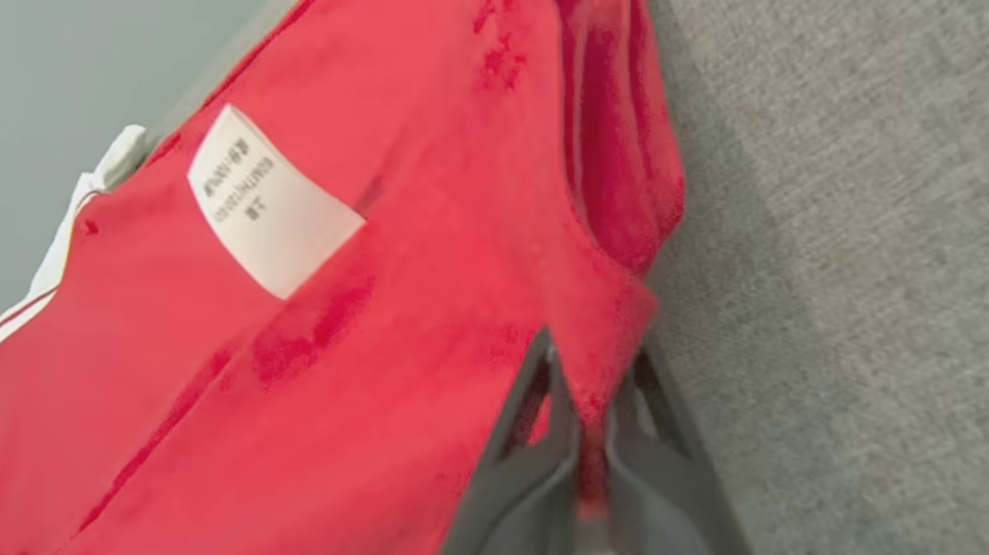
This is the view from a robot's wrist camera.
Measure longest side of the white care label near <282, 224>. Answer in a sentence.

It measures roughly 3.1 cm.

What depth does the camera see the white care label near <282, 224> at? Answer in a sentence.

I'd say 14.3 cm.

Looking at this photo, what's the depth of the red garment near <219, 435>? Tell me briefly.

Around 17.8 cm.

